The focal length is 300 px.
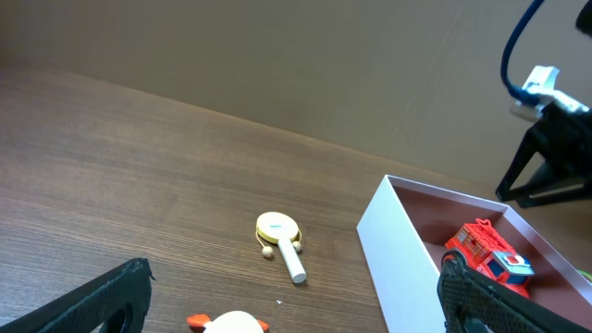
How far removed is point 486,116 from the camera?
60.3 cm

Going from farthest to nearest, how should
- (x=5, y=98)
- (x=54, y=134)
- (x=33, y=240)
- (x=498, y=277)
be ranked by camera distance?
(x=5, y=98) → (x=54, y=134) → (x=498, y=277) → (x=33, y=240)

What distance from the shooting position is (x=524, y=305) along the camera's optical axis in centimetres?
6.4

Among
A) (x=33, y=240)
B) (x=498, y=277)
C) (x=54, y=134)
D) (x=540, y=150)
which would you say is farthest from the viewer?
(x=54, y=134)

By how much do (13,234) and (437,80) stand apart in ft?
2.09

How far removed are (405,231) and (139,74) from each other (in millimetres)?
528

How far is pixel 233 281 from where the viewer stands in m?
0.28

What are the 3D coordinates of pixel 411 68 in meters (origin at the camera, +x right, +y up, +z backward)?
(0.210, 0.182, -0.554)

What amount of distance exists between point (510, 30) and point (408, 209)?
395mm

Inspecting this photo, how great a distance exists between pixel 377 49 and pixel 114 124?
45.2 centimetres

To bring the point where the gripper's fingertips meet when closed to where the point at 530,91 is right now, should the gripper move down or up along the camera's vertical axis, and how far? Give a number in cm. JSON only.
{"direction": "up", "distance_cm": 11.4}

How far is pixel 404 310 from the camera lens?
26.9cm

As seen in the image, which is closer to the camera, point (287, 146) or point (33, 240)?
point (33, 240)

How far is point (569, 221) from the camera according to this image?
2.157 ft

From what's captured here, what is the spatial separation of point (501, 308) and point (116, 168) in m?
0.40

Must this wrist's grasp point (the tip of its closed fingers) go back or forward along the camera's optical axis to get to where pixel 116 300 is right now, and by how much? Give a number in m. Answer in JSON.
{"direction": "back", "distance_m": 0.018}

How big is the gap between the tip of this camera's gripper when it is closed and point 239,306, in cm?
19.7

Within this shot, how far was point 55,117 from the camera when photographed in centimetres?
41.4

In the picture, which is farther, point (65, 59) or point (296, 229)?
point (65, 59)

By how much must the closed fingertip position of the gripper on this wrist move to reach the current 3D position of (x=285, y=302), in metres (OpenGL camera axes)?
(-0.011, -0.093, -0.186)

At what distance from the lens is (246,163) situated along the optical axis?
464mm

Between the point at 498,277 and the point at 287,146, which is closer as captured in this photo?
the point at 498,277

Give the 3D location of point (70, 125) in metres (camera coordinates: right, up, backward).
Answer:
(-0.314, 0.058, -0.411)

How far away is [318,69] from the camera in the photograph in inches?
21.76

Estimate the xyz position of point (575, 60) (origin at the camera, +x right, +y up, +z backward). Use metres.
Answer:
(0.512, 0.197, -0.548)

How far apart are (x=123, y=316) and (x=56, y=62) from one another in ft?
2.10

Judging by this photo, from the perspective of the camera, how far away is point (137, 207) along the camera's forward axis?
1.063 ft
